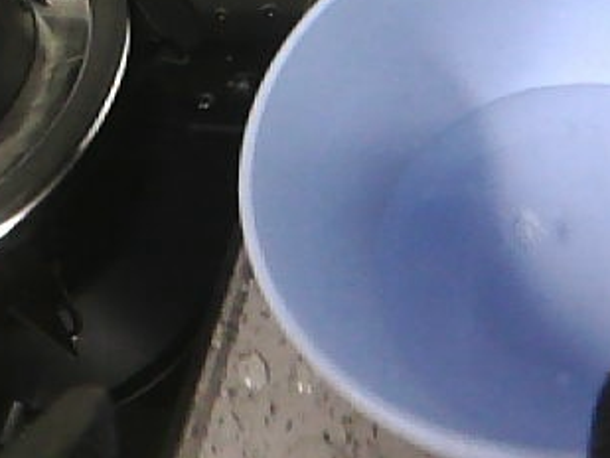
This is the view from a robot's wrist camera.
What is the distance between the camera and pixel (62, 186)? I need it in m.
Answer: 0.324 m
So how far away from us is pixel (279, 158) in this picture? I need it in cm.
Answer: 23.6 cm
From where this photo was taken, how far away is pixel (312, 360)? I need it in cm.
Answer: 19.6 cm
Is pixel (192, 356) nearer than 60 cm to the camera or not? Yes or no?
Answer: yes
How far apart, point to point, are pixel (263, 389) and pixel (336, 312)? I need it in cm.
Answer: 5.4 cm
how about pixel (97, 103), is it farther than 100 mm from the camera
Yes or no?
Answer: yes
